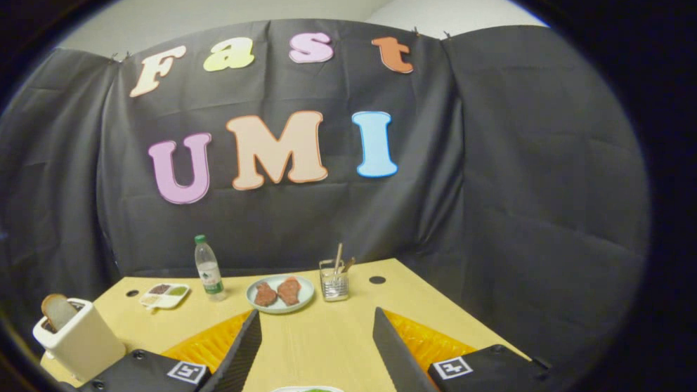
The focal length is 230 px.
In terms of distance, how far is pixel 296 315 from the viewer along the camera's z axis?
536mm

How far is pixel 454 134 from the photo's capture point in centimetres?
97.6

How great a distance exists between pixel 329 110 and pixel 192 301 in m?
0.966

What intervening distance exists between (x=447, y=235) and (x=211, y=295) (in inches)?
40.51

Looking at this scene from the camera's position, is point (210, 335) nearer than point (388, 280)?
Yes

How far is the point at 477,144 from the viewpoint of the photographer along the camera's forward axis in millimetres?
918

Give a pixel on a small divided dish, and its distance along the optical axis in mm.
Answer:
[165, 294], 518 mm

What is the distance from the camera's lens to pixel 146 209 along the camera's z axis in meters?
0.720

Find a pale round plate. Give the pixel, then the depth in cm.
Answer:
[310, 291], 63.4 cm

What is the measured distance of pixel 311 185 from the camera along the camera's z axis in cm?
91.5

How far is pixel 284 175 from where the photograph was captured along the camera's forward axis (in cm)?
88.6

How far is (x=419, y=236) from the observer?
101.8 centimetres

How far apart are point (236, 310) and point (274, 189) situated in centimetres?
53.8

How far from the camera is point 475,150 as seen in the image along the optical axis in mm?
936

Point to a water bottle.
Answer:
(209, 268)

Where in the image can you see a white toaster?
(83,342)

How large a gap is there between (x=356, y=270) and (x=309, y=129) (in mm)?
662

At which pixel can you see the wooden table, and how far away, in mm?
(315, 349), 398 mm

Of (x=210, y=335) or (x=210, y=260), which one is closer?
(x=210, y=335)

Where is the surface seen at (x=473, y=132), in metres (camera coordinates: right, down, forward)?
(0.586, -0.358, 0.923)

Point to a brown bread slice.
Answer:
(56,308)

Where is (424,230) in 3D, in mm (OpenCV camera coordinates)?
(350, 169, 1009)

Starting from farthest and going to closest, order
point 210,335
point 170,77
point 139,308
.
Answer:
1. point 170,77
2. point 139,308
3. point 210,335
